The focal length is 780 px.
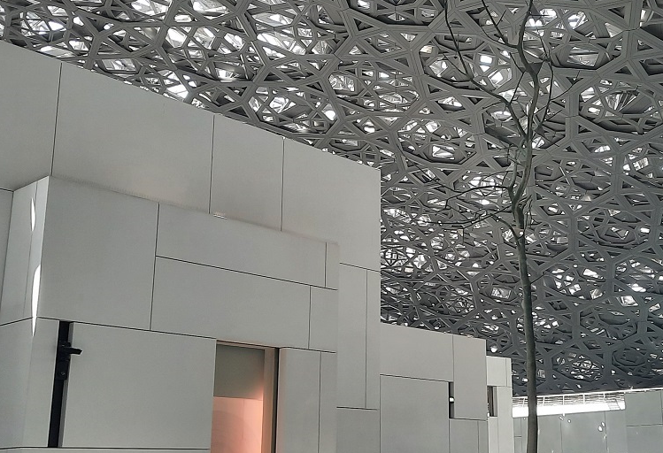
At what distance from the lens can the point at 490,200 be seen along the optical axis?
37883 millimetres

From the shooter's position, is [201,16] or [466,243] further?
[466,243]

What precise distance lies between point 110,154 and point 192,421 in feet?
19.3

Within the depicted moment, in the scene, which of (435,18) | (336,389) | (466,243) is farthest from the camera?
(466,243)

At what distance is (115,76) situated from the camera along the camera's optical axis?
29721 mm

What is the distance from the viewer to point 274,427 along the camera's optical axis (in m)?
17.2

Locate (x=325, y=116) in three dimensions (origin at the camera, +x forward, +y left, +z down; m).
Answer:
(31.62, 0.22, -4.43)

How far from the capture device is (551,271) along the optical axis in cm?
4156

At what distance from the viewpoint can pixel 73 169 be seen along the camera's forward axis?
16.6 m

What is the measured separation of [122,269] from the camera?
1522cm

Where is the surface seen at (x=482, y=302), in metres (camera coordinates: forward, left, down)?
(46.85, -9.25, 4.62)

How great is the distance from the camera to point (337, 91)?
3042 centimetres

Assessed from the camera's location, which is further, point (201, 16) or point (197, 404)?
point (201, 16)

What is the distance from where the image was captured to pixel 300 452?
1710 cm

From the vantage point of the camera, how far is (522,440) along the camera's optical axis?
134ft

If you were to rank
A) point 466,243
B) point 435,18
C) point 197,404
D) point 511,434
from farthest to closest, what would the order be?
point 466,243 > point 511,434 > point 435,18 > point 197,404

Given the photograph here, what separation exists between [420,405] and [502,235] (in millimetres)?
17066

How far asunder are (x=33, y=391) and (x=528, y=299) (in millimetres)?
11519

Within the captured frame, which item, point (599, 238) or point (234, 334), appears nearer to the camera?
point (234, 334)

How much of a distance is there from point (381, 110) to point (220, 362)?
648 inches

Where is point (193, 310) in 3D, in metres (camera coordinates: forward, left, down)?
(16.13, 2.79, 1.71)

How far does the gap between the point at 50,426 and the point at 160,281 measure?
3.45 meters

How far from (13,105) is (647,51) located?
18.8 metres
